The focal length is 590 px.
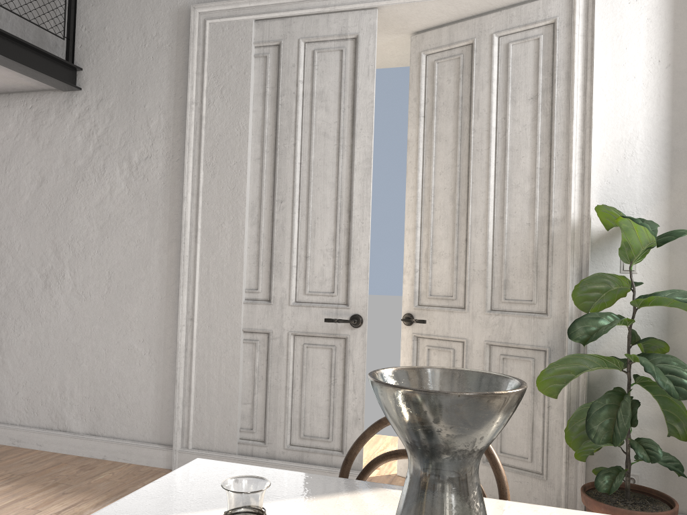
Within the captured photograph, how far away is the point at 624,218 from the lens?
249 cm

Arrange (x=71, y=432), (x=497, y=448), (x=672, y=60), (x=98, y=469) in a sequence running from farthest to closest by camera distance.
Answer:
(x=71, y=432) > (x=98, y=469) > (x=497, y=448) > (x=672, y=60)

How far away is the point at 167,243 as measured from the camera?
3813mm

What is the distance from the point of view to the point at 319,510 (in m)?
1.16

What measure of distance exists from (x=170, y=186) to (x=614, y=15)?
2.74m

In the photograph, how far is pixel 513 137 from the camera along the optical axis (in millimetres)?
3356

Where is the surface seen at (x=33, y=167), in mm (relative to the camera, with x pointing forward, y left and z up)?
(4148, 2159, 665)

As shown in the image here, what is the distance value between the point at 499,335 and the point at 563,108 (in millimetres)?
1274

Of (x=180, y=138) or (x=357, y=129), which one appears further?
(x=180, y=138)

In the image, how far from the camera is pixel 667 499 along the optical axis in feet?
8.68

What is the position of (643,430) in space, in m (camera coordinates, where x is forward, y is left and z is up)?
(2.97, -1.50, -0.84)

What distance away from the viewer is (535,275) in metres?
3.23

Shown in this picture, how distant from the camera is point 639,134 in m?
3.02

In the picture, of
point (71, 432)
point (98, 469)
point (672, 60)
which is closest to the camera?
point (672, 60)

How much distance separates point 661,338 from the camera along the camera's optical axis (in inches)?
117

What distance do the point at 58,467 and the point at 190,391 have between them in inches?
37.1

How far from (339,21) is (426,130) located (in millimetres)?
834

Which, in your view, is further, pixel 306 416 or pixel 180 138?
pixel 180 138

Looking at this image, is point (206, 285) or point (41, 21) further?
point (41, 21)

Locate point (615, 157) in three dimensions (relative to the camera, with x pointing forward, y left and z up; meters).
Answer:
(3.05, -1.40, 0.54)

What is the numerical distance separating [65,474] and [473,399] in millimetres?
3815

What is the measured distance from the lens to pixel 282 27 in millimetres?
3647

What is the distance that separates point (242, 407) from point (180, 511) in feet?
8.48
